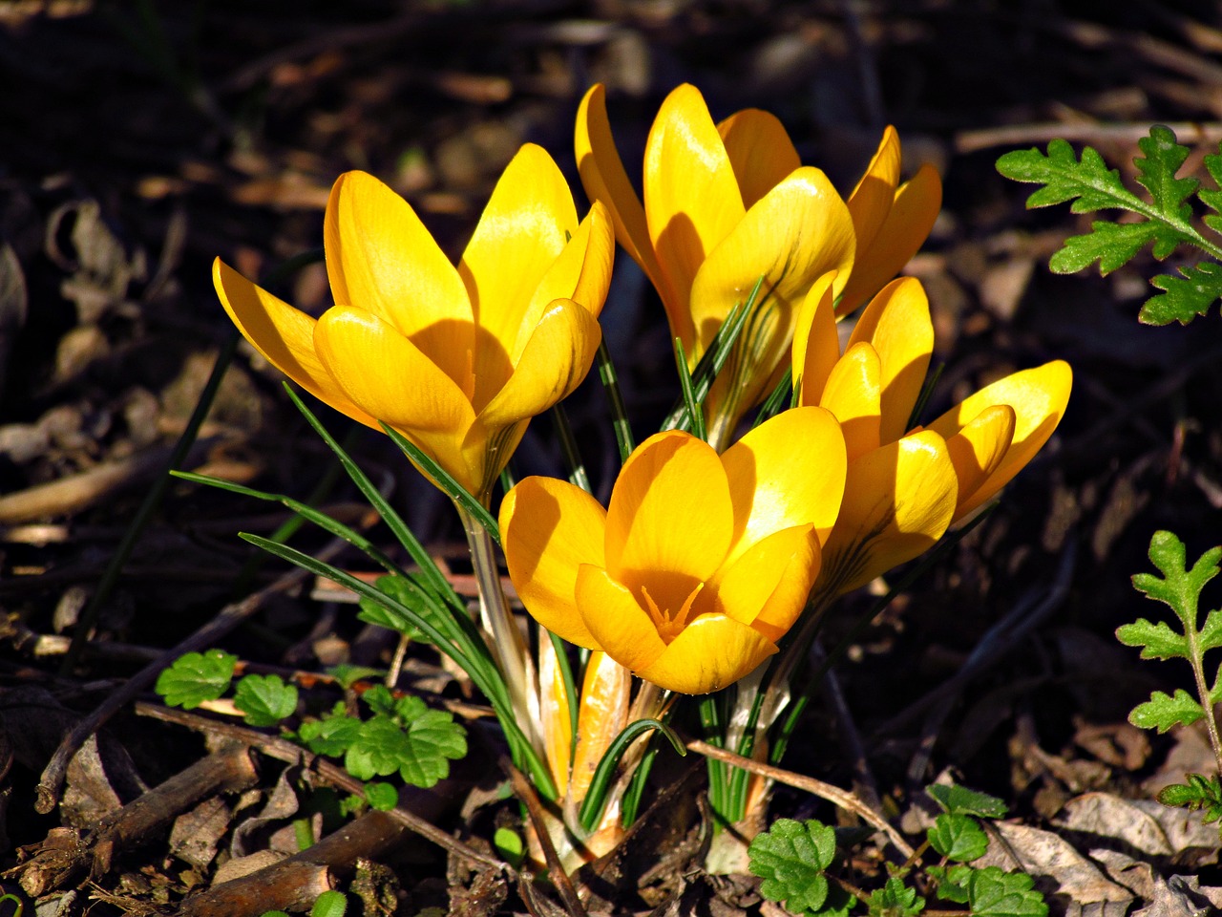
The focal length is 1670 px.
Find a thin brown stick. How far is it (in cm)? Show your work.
Pixel: (323, 772)
Endpoints: (139, 702), (506, 867)
Size in the image = √((506 − 139)² + (867 − 702)²) = 402 px
Physical size ≈ 5.3 cm
Depth = focal length × physical size ÷ size in the image = 1670 × 5.3 ÷ 402 = 22.0 cm
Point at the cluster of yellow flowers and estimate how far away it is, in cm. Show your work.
Pixel: (679, 489)
Endpoints: (221, 263), (1021, 465)
Size in the image = √((1021 − 221)² + (465 − 263)²) = 825 px
Physical size ≈ 9.3 cm
Depth = focal length × physical size ÷ size in the image = 1670 × 9.3 ÷ 825 = 18.8 cm
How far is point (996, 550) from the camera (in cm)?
29.2
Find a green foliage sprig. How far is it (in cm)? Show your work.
Pixel: (337, 728)
Endpoints: (164, 671), (465, 755)
Size in the image = √((465 − 164)² + (755 − 671)²) = 313 px
Physical size ≈ 4.1 cm
Depth = focal length × physical size ÷ size in the image = 1670 × 4.1 ÷ 313 = 21.9 cm
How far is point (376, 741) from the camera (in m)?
0.21
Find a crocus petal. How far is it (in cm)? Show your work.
Pixel: (688, 195)
Endpoints: (688, 84), (688, 349)
Size in the image = 349 − 84 = 265 px
Physical size ≈ 3.2 cm
Depth = focal length × physical size ÷ size in the image = 1670 × 3.2 ÷ 265 = 20.2 cm
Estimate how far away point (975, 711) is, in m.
0.26
